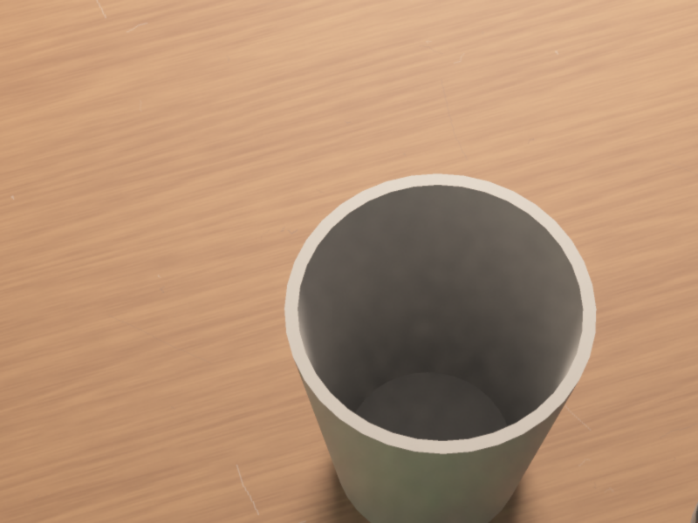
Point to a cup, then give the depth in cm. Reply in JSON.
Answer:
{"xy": [437, 343], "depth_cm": 53.6}

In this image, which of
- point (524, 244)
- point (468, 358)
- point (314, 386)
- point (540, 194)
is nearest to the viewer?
point (314, 386)

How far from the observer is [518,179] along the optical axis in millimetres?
581

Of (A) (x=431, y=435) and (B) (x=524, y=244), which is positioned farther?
(A) (x=431, y=435)

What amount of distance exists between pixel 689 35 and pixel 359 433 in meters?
0.21

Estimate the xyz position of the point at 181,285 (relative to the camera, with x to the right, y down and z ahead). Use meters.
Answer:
(-0.047, 0.007, 0.566)

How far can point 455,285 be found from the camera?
0.51 m

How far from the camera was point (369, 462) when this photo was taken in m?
0.47

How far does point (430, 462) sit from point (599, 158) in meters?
0.16

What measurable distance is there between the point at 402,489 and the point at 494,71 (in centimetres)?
16.3

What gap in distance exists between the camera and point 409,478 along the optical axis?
47.1cm

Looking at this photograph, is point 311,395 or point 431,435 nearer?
point 311,395

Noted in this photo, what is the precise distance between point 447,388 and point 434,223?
0.07 meters

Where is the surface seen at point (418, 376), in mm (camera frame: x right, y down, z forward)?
(19, 31, 548)

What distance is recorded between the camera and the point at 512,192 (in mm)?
478

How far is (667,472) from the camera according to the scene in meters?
0.54

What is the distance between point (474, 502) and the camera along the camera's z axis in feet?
1.63

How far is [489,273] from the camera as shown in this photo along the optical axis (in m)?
0.50
